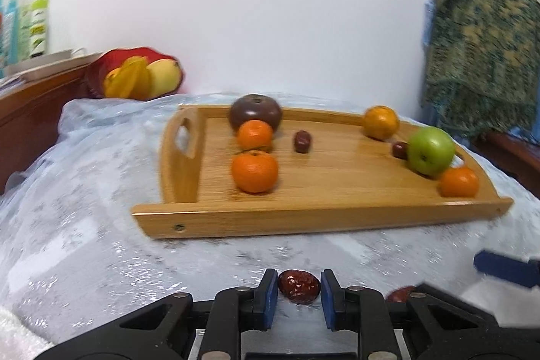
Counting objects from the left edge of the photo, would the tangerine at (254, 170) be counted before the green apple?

yes

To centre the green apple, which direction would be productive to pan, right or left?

right

